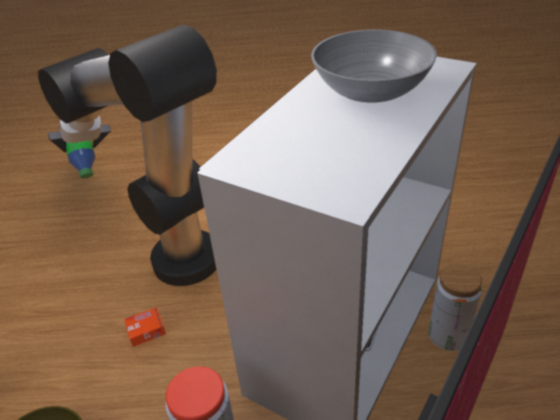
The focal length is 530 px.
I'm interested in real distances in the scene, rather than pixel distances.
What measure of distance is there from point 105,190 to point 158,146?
20.97 inches

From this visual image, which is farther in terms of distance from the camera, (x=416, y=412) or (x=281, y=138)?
(x=416, y=412)

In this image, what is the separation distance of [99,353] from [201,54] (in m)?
0.546

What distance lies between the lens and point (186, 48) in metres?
0.744

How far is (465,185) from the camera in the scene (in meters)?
1.231

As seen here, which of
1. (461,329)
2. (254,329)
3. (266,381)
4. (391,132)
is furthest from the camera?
(461,329)

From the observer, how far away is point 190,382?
705 mm

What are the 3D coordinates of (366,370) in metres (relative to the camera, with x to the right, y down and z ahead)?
(0.139, 0.259, 0.854)

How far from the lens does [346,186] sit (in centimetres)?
53.7

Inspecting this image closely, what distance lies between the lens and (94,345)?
0.945m

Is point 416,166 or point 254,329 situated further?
point 416,166

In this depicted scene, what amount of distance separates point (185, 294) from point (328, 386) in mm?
421

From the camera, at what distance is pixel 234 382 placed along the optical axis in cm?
86.9

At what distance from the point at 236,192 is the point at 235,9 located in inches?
75.39

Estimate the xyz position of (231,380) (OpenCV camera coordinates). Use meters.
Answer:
(-0.080, 0.281, 0.873)

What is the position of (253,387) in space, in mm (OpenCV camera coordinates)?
(-41, 271, 810)

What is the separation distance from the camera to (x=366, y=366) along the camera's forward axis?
861 mm

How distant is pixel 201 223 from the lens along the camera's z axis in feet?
3.890

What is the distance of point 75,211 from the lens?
124.9 centimetres

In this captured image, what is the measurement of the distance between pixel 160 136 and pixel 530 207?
21.59 inches

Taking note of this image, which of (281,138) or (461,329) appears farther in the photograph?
(461,329)

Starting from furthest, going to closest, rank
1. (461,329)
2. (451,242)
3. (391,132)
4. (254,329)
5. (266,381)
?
(451,242), (461,329), (266,381), (254,329), (391,132)

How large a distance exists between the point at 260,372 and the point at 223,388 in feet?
0.279
